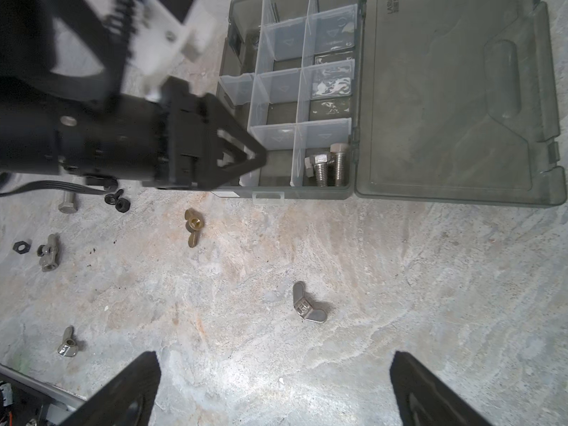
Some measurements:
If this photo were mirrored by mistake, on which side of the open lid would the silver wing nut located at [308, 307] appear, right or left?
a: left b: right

b

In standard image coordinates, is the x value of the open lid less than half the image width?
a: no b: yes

a

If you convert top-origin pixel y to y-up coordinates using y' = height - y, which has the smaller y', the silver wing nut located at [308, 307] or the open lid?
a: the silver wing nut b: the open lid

a

